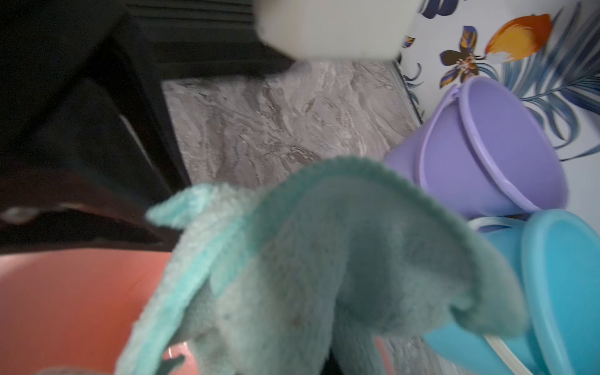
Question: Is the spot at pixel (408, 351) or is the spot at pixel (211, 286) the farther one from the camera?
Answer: the spot at pixel (408, 351)

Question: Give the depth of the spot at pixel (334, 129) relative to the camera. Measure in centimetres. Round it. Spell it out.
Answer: forty-three centimetres

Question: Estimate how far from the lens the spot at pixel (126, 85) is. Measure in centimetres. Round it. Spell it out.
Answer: seven centimetres

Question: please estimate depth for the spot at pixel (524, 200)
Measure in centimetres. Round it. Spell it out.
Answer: twenty-five centimetres

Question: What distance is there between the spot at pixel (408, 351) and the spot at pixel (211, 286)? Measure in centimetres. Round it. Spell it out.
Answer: forty centimetres

